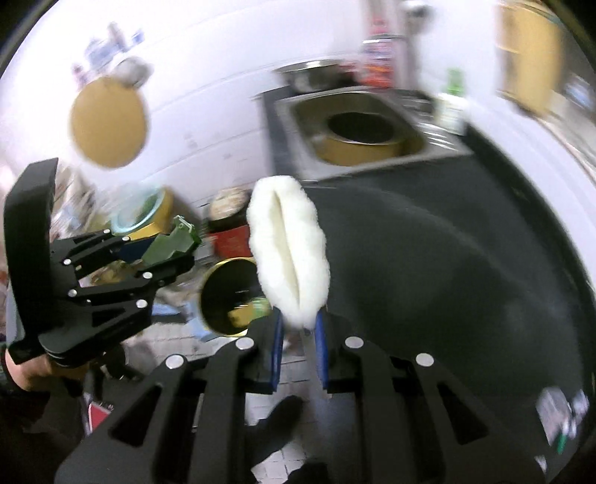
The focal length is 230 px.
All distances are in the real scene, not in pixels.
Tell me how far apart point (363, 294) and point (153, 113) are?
1.081 metres

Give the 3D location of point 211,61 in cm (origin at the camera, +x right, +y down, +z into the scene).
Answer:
(-35.2, -72.7, 63.8)

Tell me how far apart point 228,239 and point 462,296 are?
1.063 m

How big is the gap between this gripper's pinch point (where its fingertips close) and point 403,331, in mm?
184

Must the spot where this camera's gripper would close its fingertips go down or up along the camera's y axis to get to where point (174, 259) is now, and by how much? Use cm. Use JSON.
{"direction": "up", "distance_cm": 2.4}

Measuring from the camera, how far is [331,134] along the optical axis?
0.539 meters

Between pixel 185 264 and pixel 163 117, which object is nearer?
pixel 185 264

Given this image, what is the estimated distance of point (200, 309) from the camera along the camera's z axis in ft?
2.007

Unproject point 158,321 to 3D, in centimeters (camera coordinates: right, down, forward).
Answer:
(-85.2, 46.7, 113.4)

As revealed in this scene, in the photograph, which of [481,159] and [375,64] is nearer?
[481,159]

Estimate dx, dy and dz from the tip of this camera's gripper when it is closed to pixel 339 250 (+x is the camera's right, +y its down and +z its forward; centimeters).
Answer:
(5.5, -2.8, 19.6)

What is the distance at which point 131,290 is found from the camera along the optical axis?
12.1 cm

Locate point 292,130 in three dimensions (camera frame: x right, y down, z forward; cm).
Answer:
(-1.8, -28.7, 52.3)

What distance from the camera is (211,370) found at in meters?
0.062

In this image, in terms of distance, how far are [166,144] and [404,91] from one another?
1021 millimetres

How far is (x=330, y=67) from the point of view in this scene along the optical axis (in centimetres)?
59.6

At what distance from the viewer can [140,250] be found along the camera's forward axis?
173 millimetres

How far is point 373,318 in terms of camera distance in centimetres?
26.2

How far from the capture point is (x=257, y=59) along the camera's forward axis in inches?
26.69

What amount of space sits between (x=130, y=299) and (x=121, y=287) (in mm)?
11

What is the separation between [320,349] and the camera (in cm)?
8.0

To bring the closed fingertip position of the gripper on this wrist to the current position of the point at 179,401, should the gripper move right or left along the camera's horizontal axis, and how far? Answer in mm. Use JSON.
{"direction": "left", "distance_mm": 38}

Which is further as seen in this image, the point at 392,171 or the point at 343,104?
the point at 343,104

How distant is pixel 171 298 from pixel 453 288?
140.1cm

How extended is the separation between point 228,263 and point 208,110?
0.681 metres

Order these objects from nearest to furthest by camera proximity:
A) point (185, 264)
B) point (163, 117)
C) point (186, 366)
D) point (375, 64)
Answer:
point (186, 366) < point (185, 264) < point (375, 64) < point (163, 117)

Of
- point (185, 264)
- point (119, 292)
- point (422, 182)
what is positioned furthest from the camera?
point (422, 182)
